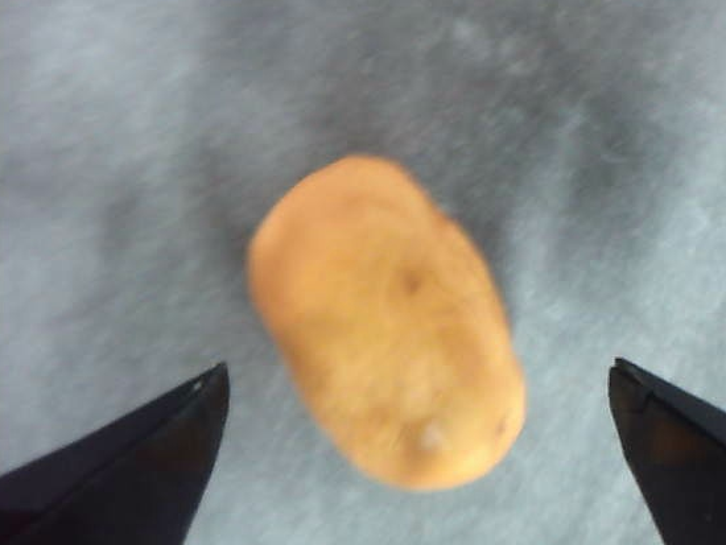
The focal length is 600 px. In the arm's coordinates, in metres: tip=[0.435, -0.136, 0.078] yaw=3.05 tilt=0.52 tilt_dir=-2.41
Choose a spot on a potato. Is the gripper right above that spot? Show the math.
Potato: pixel (374, 293)
Where the gripper would land: (411, 378)
Gap right in the image: about -0.008 m
Gap up in the image: about 0.019 m
Image right, in the arm's axes = (cos(yaw), sin(yaw)) = (cos(3.05), sin(3.05)) = (-0.996, 0.091)
Image up, in the arm's axes = (-sin(yaw), cos(yaw)) = (-0.091, -0.996)
Move = gap right * image right + gap up * image up = -0.008 * (-0.996, 0.091) + 0.019 * (-0.091, -0.996) = (0.006, -0.020) m
New position = tip + move = (0.435, -0.136) + (0.006, -0.020) = (0.441, -0.156) m
Distance to move = sqrt(0.006^2 + (-0.020)^2) = 0.021 m
Lined up (within 0.02 m)? 0.021 >= 0.02, so no
